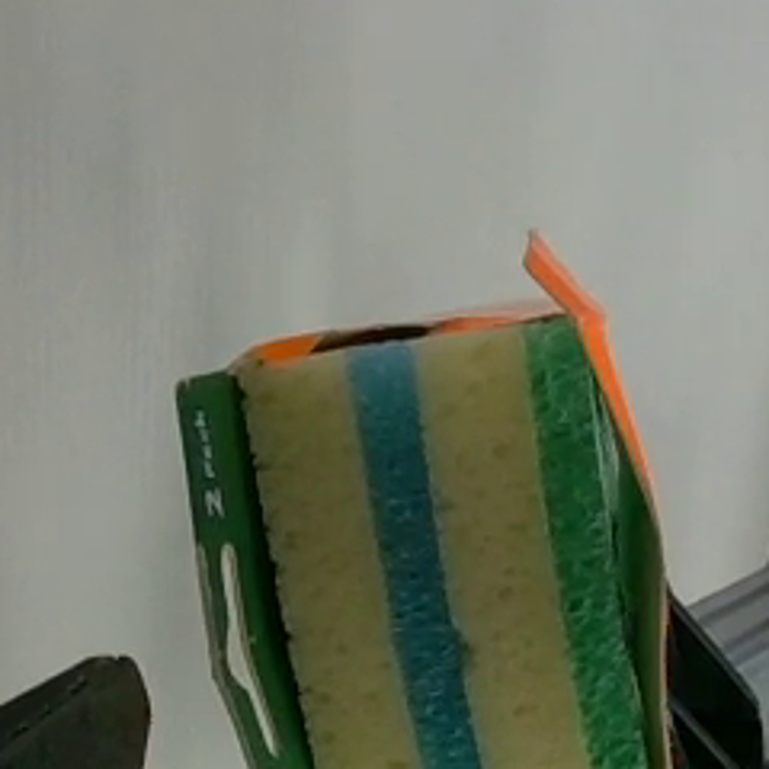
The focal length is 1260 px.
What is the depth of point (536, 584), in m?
0.139
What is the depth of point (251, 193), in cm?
41.4
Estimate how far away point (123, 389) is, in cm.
39.7
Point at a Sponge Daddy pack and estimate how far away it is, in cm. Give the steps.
Location: (421, 498)
Edges: (210, 631), (655, 521)
Apparent size = sqrt((655 - 210)**2 + (631 - 521)**2) = 458 px
Real size ~ 5.2 cm
Distance = focal length * real size / apparent size = 1260 * 5.2 / 458 = 14.3 cm
